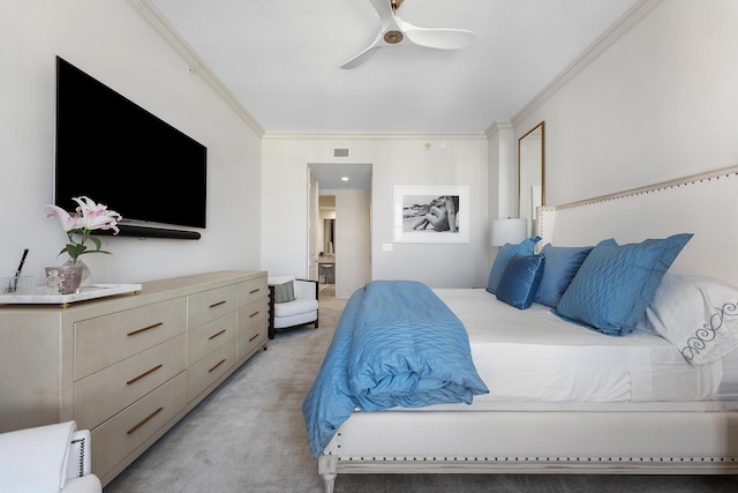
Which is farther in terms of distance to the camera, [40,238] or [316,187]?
[316,187]

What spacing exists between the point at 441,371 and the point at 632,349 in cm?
87

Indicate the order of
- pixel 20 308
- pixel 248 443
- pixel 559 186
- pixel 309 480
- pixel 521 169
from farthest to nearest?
pixel 521 169 → pixel 559 186 → pixel 248 443 → pixel 309 480 → pixel 20 308

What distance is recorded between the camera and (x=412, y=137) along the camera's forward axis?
450 cm

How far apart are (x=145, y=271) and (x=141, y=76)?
1324 millimetres

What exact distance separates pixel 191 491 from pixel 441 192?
13.4 ft

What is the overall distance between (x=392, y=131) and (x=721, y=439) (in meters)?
4.11

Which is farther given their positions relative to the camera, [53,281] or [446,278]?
[446,278]

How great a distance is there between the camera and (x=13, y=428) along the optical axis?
42.4 inches

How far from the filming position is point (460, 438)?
1.30 metres

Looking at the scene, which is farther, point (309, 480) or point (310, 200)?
point (310, 200)

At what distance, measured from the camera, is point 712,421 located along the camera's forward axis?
129 cm

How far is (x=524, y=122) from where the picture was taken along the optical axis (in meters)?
3.79

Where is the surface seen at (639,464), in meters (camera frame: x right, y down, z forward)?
(1.12, 0.90, 1.30)

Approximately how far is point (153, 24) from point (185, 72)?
432 mm

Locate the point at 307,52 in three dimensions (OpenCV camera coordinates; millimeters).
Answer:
(-513, -1612, 2607)

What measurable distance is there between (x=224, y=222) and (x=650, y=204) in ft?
11.9

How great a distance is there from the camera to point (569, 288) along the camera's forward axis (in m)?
1.83

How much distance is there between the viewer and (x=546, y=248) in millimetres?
2439

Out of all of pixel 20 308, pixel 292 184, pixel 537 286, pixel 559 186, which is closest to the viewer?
pixel 20 308

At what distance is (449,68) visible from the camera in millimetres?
2844

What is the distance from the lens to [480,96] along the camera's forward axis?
3385mm

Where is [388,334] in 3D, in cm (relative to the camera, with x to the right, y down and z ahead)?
(8, 38, 136)
